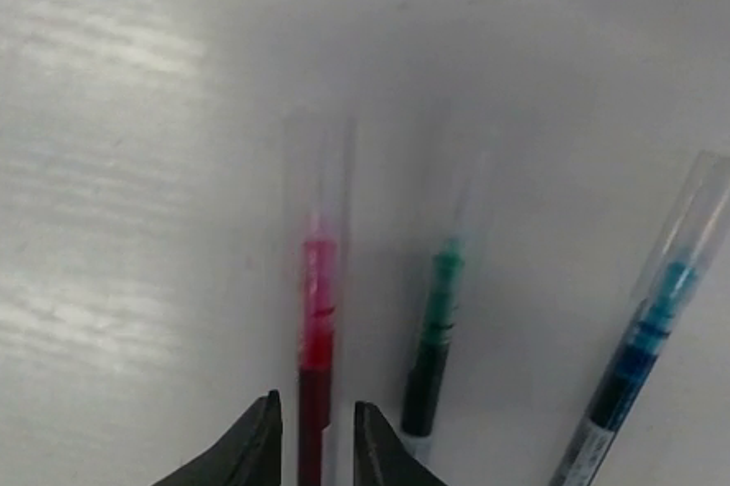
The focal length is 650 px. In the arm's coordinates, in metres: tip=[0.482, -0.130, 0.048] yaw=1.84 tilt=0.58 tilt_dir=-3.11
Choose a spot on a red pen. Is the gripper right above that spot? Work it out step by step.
Red pen: pixel (314, 416)
Spot straight below the gripper: (308, 371)
Gap right in the picture ~ 0.001 m
Gap up in the picture ~ -0.014 m
Picture right, in the arm's axes = (cos(yaw), sin(yaw)) = (cos(1.84), sin(1.84)) = (-0.266, 0.964)
Picture up, in the arm's axes = (-sin(yaw), cos(yaw)) = (-0.964, -0.266)
Move = gap right * picture right + gap up * picture up = 0.001 * (-0.266, 0.964) + (-0.014) * (-0.964, -0.266) = (0.013, 0.005) m
Goal = tip + move = (0.482, -0.130) + (0.013, 0.005) = (0.495, -0.125) m
Distance to move = sqrt(0.013**2 + 0.005**2) = 0.014 m
Lined up (within 0.02 m)? 0.014 < 0.02, so yes
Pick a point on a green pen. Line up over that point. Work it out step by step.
Green pen: pixel (431, 352)
Spot straight below the gripper: (308, 371)
Gap right in the picture ~ 0.033 m
Gap up in the picture ~ 0.004 m
Picture right, in the arm's axes = (cos(yaw), sin(yaw)) = (cos(1.84), sin(1.84)) = (-0.266, 0.964)
Picture up, in the arm's axes = (-sin(yaw), cos(yaw)) = (-0.964, -0.266)
Move = gap right * picture right + gap up * picture up = 0.033 * (-0.266, 0.964) + 0.004 * (-0.964, -0.266) = (-0.013, 0.031) m
Goal = tip + move = (0.482, -0.130) + (-0.013, 0.031) = (0.469, -0.099) m
Distance to move = sqrt((-0.013)**2 + 0.031**2) = 0.034 m
Lined up before the move (within 0.02 m)? 0.034 >= 0.02, so no
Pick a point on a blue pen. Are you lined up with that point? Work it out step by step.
Blue pen: pixel (635, 370)
Spot straight below the gripper: (308, 371)
Gap right in the picture ~ 0.095 m
Gap up in the picture ~ -0.003 m
Picture right, in the arm's axes = (cos(yaw), sin(yaw)) = (cos(1.84), sin(1.84)) = (-0.266, 0.964)
Picture up, in the arm's axes = (-sin(yaw), cos(yaw)) = (-0.964, -0.266)
Move = gap right * picture right + gap up * picture up = 0.095 * (-0.266, 0.964) + (-0.003) * (-0.964, -0.266) = (-0.022, 0.092) m
Goal = tip + move = (0.482, -0.130) + (-0.022, 0.092) = (0.460, -0.038) m
Distance to move = sqrt((-0.022)**2 + 0.092**2) = 0.095 m
Lined up (within 0.02 m)? 0.095 >= 0.02, so no
